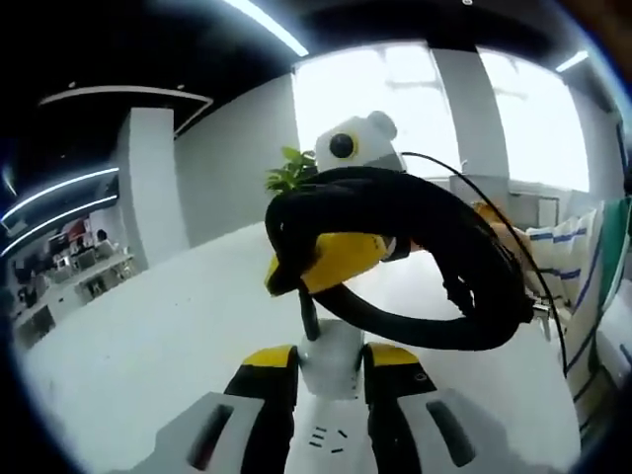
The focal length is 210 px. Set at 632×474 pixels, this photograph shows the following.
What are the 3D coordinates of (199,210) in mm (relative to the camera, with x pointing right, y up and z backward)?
(-1975, 585, -2831)

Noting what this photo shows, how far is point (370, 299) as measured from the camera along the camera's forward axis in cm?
29.4

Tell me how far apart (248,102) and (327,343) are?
2.959 meters

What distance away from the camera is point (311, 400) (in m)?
0.146

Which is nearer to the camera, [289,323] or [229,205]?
[289,323]

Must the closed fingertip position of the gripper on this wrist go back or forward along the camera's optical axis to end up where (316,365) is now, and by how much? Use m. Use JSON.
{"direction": "back", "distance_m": 0.027}

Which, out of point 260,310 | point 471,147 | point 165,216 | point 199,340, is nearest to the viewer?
point 199,340

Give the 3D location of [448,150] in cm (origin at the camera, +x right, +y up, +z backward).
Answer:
(119.6, 94.5, -161.1)

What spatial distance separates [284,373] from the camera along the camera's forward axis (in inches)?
2.95

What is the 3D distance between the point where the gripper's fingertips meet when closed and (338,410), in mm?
85

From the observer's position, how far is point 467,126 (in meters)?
1.422

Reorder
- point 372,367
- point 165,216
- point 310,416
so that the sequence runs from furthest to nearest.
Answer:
point 165,216, point 310,416, point 372,367

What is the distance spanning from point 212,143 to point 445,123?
9.684 ft

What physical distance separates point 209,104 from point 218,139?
0.638 meters

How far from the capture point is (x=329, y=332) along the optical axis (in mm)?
108

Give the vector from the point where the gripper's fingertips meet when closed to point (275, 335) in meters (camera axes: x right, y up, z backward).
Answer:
(-0.059, -0.056, -0.111)

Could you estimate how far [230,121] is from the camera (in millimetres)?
2245

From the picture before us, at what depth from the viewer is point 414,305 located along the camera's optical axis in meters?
0.264

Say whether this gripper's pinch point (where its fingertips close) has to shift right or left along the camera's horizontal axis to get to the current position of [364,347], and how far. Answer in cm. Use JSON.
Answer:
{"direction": "right", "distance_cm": 2.4}

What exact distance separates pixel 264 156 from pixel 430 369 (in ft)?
8.455

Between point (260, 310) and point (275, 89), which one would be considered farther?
point (275, 89)

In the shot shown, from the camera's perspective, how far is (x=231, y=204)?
8.582ft

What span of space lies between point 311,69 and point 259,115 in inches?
33.79

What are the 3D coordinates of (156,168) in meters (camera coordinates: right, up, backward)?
(-2.025, 0.955, -1.755)

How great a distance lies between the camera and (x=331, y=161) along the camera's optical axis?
0.168 meters

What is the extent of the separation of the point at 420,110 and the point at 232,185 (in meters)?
2.427

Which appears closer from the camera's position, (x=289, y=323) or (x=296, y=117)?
(x=289, y=323)
